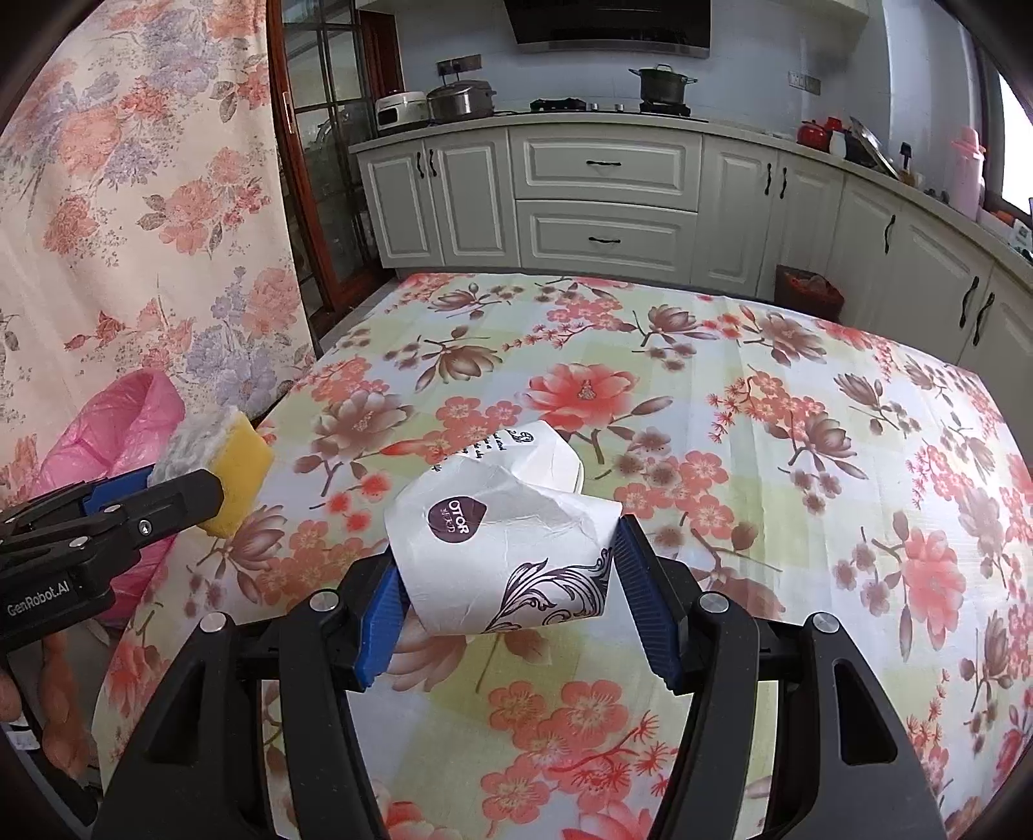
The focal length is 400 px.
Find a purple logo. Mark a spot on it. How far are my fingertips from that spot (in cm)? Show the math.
Where the fingertips would meet: pixel (522, 537), depth: about 12.9 cm
Purple logo: pixel (456, 518), depth: about 10.0 cm
Forward = object depth - fingertip depth = 10.0 - 12.9 = -2.9 cm
Right of the fingertips: about -1.7 cm
Down from the fingertips: about -1.3 cm
Straight-line distance = sqrt(forward^2 + right^2 + down^2) = sqrt((-2.9)^2 + (-1.7)^2 + (-1.3)^2) = 3.6 cm
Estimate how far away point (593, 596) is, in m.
0.101
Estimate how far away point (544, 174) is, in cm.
133.3
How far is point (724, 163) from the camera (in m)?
1.064
